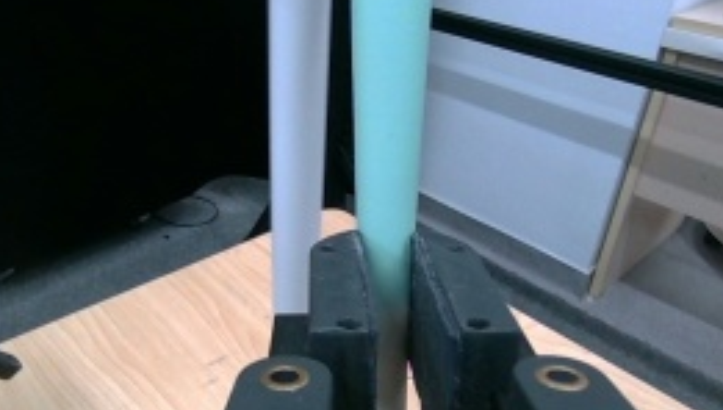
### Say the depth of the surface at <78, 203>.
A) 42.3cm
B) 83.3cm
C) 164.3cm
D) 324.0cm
C

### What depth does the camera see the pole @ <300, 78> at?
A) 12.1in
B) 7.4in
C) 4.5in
B

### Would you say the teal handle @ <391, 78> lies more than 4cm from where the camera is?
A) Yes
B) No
A

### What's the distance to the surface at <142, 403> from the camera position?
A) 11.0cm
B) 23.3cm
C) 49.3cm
C

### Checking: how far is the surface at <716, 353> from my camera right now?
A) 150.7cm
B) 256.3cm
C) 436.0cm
A

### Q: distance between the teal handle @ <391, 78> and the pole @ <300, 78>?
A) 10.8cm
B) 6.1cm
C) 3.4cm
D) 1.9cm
A

